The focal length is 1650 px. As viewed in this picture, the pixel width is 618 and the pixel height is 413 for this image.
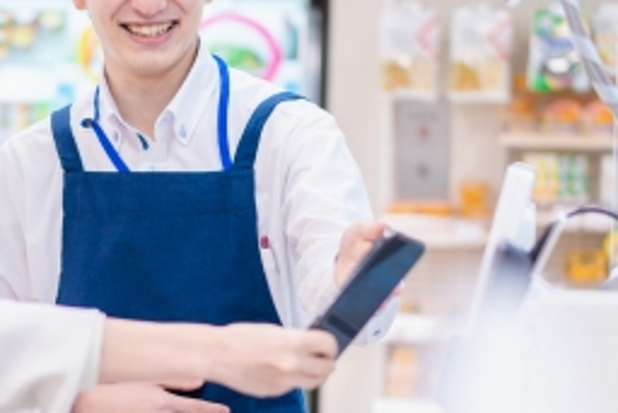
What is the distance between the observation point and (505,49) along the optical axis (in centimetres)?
513

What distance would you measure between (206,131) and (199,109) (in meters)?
0.03

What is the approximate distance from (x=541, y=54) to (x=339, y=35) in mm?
653

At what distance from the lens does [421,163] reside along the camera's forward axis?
5343 millimetres

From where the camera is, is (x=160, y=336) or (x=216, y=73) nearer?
(x=160, y=336)

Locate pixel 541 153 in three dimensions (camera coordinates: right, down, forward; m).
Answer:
(0.73, -0.17, 5.30)

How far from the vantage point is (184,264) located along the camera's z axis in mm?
2198

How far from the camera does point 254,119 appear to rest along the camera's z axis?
2.22 metres

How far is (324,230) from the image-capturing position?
6.77ft

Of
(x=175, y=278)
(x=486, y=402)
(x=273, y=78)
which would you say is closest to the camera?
(x=486, y=402)

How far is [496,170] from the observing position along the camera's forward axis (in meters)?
5.34

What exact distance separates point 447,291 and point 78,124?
311 cm

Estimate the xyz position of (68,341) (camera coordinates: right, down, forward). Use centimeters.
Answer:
(-20, 11, 136)

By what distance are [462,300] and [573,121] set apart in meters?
0.65

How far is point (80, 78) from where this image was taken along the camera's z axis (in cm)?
513

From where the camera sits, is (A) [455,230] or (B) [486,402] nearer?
(B) [486,402]

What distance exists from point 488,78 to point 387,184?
448mm

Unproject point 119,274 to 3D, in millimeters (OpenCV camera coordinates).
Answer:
(-255, 91, 2217)

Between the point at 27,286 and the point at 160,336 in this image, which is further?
the point at 27,286

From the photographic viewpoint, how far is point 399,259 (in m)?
1.29

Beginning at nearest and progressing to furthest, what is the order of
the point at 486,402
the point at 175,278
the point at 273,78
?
the point at 486,402, the point at 175,278, the point at 273,78

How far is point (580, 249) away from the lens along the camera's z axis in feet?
17.1

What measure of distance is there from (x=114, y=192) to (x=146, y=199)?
0.15ft
